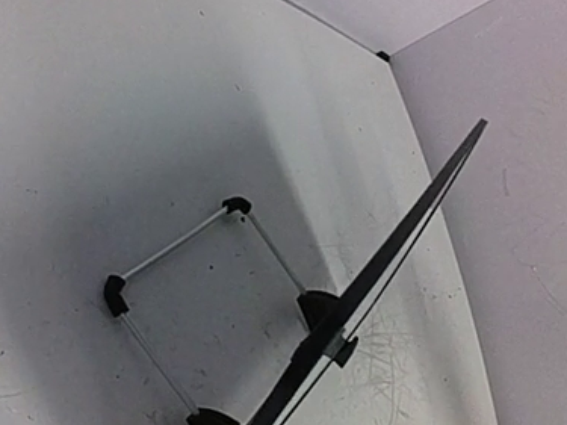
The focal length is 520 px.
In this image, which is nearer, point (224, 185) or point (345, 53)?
point (224, 185)

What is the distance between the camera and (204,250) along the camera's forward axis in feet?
1.26

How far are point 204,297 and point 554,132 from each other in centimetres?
63.8

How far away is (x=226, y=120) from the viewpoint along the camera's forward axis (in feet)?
1.52

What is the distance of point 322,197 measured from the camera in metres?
0.54

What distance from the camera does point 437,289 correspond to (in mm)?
686

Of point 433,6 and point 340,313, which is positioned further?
point 433,6

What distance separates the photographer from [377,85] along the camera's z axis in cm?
79.4

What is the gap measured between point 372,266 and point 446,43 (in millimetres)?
816

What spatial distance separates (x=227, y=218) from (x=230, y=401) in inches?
5.77

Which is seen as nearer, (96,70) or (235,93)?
(96,70)

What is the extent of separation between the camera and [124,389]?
28.7cm

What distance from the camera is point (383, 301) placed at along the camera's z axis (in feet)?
1.84

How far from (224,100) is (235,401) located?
10.62 inches

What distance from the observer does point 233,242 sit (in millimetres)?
411

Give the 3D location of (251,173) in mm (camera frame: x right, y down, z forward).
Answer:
(-29, -35, 463)

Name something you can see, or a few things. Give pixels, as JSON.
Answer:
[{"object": "wire prop", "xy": [174, 245]}]

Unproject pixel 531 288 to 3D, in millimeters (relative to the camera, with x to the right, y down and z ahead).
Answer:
(388, 115, 736)
